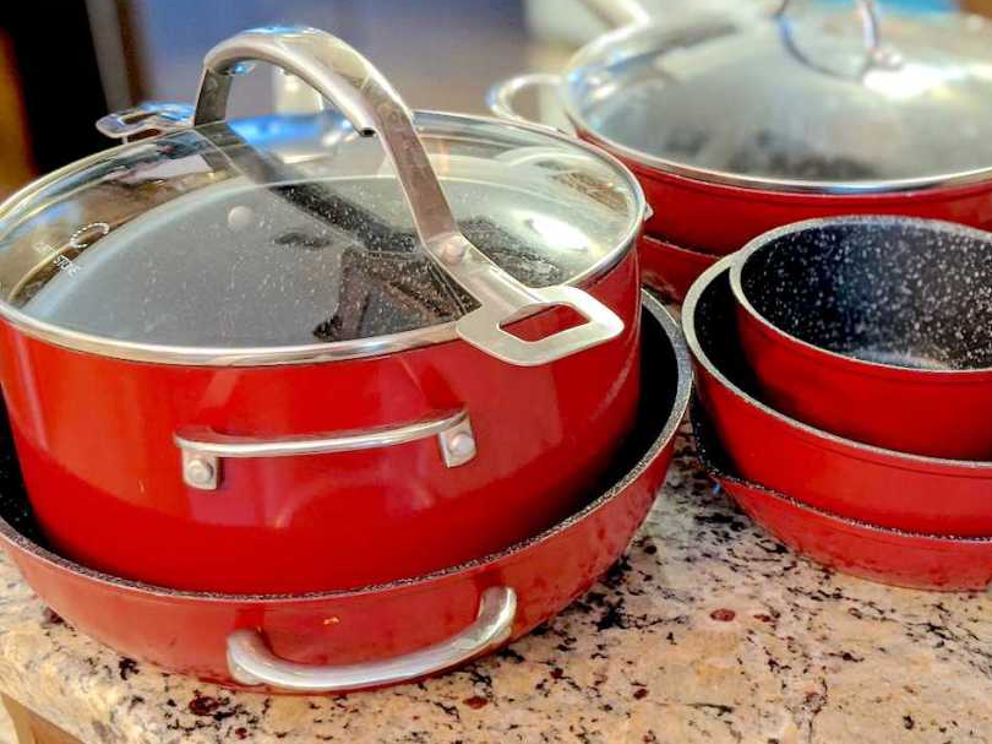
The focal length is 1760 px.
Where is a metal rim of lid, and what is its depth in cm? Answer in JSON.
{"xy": [807, 186], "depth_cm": 87.4}
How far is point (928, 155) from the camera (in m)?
1.007
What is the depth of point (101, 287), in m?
0.697
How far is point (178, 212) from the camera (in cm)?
73.7
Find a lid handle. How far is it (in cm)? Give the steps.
Location: (415, 184)
Edge pixels: (250, 30), (581, 349)
Apparent span = √((581 − 250)² + (349 − 30)²) = 460 px
True span ≈ 17.8 cm
Depth = focal length × true span ÷ apparent span = 1760 × 17.8 ÷ 460 = 68.1 cm
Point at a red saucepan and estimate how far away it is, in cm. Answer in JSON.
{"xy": [834, 114], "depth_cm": 102.3}
